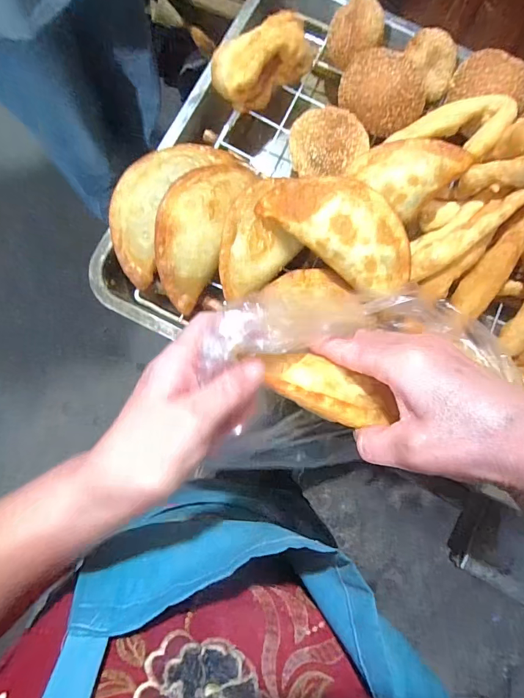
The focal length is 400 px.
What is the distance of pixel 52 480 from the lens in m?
0.22

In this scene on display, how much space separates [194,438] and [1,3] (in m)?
0.70

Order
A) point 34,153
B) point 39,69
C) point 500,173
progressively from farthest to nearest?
point 34,153, point 39,69, point 500,173

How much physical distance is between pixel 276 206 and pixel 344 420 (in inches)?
7.56

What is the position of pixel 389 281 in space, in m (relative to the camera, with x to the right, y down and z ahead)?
(0.106, -0.056, 0.338)

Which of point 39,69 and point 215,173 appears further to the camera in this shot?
point 39,69

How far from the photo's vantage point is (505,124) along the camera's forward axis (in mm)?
352

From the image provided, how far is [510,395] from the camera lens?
0.21 metres

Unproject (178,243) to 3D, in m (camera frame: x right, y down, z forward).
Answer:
(-0.070, -0.089, 0.341)

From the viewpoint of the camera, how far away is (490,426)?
198 mm

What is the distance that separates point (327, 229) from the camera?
1.074ft

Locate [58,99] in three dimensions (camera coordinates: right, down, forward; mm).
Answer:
(-354, -434, 703)

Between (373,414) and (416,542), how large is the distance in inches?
4.01

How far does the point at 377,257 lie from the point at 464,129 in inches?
7.69

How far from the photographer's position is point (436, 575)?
0.26m

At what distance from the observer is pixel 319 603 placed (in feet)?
0.84

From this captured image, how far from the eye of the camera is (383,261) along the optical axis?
1.091ft

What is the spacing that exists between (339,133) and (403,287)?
0.544ft

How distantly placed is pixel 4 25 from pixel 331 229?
60.5cm

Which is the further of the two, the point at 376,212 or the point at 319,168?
the point at 319,168

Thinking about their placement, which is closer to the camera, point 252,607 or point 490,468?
point 490,468

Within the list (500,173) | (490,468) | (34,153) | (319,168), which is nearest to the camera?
(490,468)

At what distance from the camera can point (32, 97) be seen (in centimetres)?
66.9
